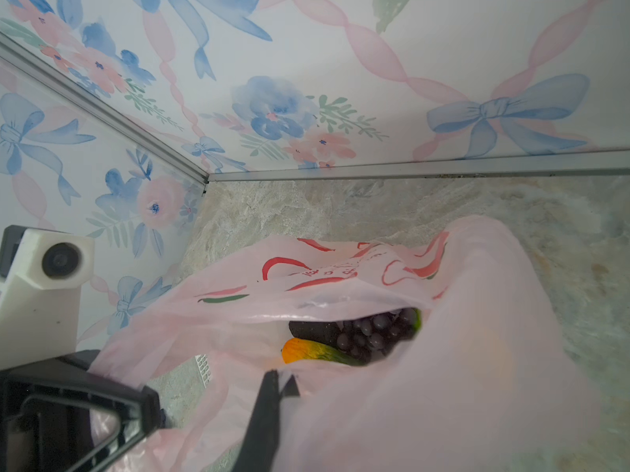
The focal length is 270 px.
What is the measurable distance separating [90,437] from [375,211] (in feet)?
1.384

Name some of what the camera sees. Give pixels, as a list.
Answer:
- orange-and-green mango (308, 352)
- fruits (353, 340)

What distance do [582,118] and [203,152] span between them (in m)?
0.657

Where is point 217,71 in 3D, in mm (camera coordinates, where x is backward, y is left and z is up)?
(-383, 148, 233)

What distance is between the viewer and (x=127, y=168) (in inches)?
23.85

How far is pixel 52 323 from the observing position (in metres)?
0.146

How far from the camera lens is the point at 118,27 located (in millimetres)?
343

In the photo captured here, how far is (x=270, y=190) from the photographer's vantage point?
596mm

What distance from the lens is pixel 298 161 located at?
22.29 inches

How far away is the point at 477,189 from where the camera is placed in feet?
1.314

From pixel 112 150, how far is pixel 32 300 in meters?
0.587

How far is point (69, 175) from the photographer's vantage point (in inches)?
19.89

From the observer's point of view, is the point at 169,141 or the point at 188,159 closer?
the point at 169,141

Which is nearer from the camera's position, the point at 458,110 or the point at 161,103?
the point at 458,110

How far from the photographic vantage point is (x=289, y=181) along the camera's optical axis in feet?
1.888

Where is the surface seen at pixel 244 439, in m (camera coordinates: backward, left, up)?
(-0.063, 0.017, -0.047)

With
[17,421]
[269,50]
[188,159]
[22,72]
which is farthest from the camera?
[188,159]

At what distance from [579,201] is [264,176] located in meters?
0.531
